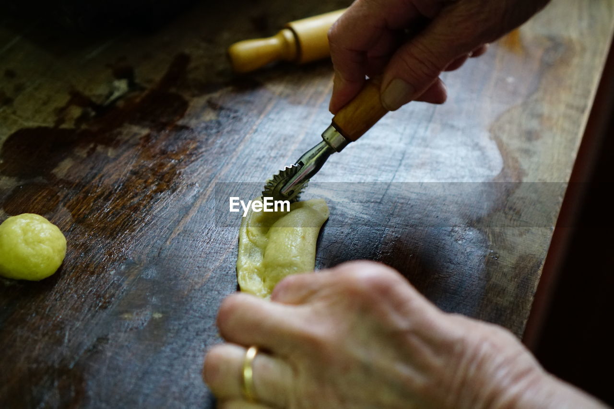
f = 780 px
1. The pale yellow dough @ x=278, y=244 is how far from the camera? Answer in centimetres.
45.2
2. How wide must the gripper open to fit around the pale yellow dough @ x=278, y=244? Answer in centimetres.
4.8
3. Give me the depth of the ravioli cutter @ x=330, y=143. Answer in centimetres.
45.7
4. Tell me how far it is between the ravioli cutter @ x=330, y=143 and the pale yellow dough @ x=278, y=244. Answer in centimetres.
6.7
